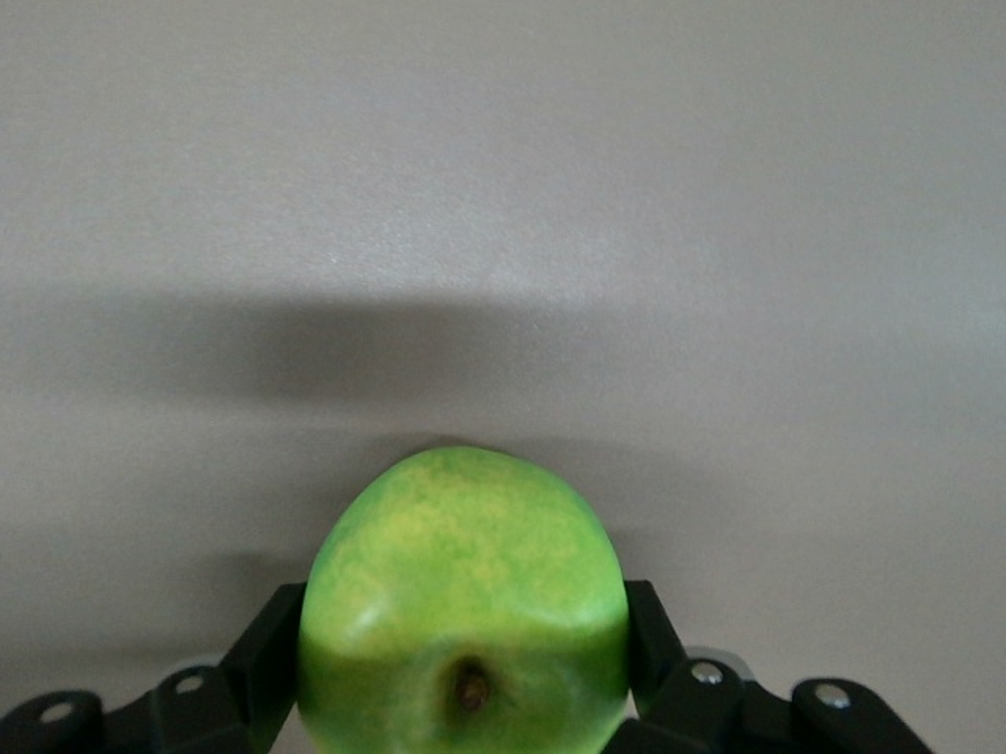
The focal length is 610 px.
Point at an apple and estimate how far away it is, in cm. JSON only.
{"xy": [466, 613], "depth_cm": 11.9}
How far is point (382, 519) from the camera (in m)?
0.130
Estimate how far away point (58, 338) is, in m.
0.166
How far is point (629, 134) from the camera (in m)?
0.178
